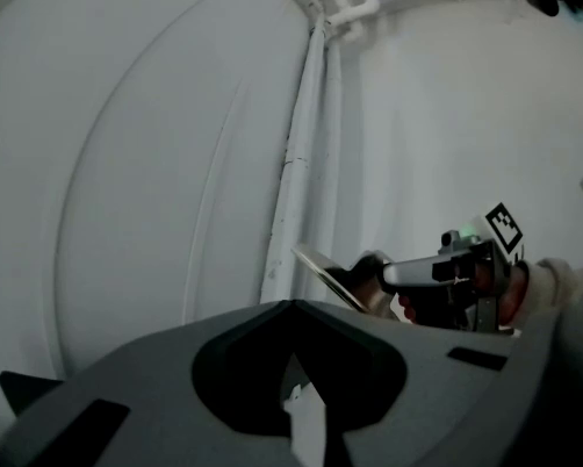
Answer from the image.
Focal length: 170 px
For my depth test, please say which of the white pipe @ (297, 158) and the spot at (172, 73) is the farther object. white pipe @ (297, 158)
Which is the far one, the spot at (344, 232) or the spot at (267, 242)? spot at (344, 232)
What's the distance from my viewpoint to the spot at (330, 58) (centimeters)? 80.6
